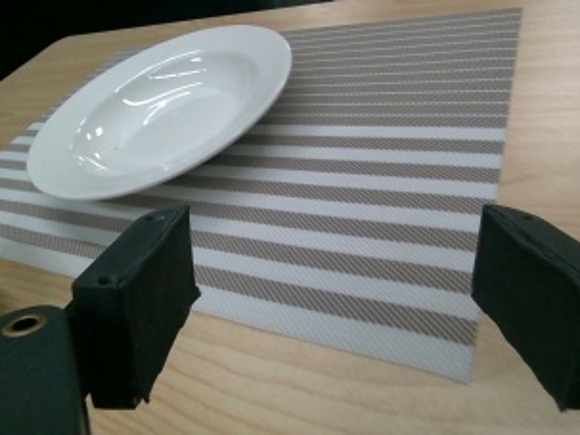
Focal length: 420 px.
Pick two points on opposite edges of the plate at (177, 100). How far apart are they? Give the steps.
True size: about 20.6 cm
Edge pixels: (31, 177), (290, 48)
Size in pixels = sqrt((290 - 31)^2 + (177 - 48)^2) = 289 px
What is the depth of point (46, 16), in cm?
125.2
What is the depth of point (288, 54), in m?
0.307
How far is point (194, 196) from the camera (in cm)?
28.1
